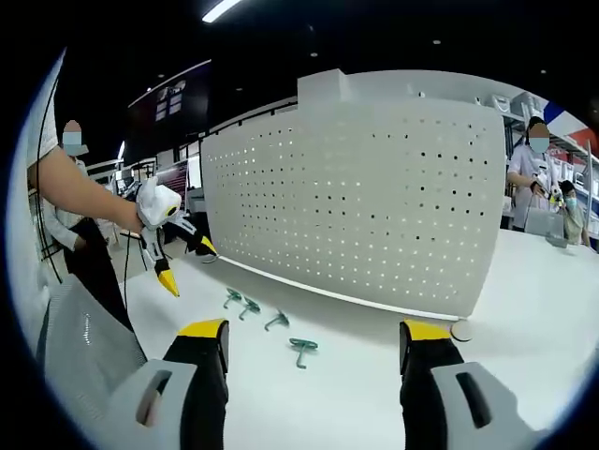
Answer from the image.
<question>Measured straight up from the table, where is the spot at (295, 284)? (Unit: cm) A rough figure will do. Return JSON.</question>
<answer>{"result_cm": 0}</answer>
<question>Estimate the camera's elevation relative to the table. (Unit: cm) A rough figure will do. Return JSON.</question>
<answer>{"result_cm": 26}</answer>
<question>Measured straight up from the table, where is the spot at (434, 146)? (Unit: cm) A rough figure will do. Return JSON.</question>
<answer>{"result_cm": 30}</answer>
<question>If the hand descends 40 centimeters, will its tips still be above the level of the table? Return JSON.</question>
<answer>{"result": false}</answer>
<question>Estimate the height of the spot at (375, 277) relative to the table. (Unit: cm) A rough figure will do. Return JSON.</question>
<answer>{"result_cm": 7}</answer>
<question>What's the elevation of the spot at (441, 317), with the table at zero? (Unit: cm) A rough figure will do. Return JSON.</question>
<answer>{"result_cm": 0}</answer>
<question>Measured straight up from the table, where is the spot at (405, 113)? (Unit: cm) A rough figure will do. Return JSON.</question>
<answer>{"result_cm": 35}</answer>
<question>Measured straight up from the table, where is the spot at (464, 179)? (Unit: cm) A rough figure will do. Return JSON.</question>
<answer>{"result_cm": 25}</answer>
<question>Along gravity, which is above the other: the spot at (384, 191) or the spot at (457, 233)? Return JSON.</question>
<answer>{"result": "spot at (384, 191)"}</answer>
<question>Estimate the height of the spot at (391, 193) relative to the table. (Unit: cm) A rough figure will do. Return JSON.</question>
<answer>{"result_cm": 22}</answer>
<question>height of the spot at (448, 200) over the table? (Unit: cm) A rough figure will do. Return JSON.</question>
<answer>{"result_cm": 22}</answer>
